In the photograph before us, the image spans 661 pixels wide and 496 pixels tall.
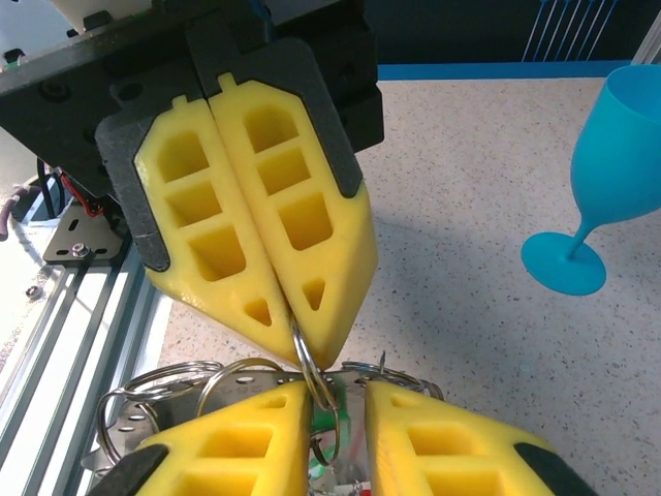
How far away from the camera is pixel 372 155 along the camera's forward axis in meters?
0.478

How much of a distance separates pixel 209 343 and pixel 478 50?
0.616 meters

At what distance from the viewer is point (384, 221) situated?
16.03 inches

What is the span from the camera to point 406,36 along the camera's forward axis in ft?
2.055

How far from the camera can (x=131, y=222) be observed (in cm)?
8.9

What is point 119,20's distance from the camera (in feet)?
0.359

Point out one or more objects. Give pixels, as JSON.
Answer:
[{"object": "thin grey metal keyring", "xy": [307, 362]}]

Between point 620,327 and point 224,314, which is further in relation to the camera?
point 620,327

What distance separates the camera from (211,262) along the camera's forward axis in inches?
3.60

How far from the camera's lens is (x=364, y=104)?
13.8 cm

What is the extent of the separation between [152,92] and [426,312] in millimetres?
284

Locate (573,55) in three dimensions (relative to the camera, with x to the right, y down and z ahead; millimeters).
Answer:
(400, -326, 663)

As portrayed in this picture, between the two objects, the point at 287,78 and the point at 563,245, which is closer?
the point at 287,78

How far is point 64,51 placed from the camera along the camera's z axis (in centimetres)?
10.2

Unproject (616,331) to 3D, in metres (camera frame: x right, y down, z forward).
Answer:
(0.232, 0.065, 0.327)

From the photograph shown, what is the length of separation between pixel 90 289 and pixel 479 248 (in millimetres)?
354

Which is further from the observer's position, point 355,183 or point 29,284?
point 29,284

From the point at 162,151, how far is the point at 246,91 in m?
0.024
